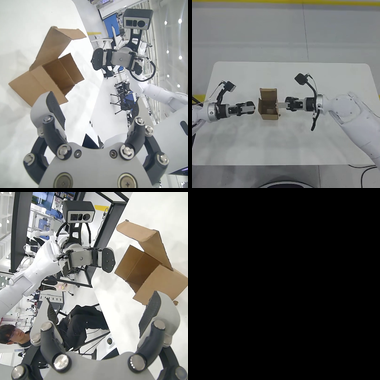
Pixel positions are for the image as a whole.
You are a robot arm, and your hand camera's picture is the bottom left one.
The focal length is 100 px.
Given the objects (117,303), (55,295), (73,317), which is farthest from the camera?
(55,295)

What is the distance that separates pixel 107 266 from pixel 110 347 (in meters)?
0.63

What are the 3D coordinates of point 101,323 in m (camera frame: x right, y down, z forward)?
(0.074, 0.396, 1.043)

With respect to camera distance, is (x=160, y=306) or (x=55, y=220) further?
(x=55, y=220)

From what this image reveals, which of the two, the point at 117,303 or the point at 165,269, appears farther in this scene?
the point at 117,303

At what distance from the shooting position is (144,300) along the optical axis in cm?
18.6

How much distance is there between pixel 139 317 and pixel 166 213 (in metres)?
0.31

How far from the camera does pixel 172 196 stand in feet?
0.80

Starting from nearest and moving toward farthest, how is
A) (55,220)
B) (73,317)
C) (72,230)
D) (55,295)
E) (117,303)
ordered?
(72,230)
(117,303)
(73,317)
(55,295)
(55,220)

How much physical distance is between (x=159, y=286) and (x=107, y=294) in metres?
0.28

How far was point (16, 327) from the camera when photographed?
1030mm

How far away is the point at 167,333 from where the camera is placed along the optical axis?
0.229 feet

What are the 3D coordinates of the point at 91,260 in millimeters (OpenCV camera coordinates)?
(-8, -67, 282)

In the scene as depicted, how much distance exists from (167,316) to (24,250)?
4.078 feet

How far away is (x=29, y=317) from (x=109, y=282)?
15.812 feet

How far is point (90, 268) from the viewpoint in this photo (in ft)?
3.88

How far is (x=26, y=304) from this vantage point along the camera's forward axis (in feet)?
14.03

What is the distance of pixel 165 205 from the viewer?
0.26 m

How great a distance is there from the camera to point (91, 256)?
27.6 centimetres

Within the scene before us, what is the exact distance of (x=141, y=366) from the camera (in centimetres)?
5.2

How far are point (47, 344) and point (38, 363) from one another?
17 mm

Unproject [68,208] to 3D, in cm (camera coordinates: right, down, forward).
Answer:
(-5.6, -16.3, 21.5)
